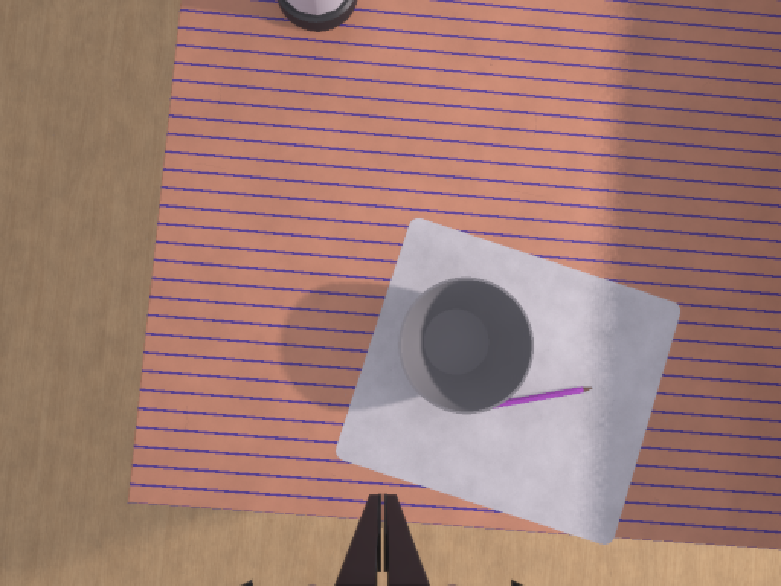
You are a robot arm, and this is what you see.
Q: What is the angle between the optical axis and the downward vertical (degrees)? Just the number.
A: 3
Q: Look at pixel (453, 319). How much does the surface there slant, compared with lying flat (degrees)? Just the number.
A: 0
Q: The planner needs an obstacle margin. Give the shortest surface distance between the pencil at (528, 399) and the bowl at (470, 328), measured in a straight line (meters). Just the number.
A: 0.026
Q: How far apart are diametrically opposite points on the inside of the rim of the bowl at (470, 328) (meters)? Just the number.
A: 0.123
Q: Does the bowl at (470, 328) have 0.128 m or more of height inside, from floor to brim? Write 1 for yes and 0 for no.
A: 0
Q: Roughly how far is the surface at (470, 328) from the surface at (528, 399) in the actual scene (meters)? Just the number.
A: 0.096
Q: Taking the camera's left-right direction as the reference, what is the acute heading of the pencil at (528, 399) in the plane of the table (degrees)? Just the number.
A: 10
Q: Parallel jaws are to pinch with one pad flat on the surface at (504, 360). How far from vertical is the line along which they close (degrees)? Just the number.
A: 59
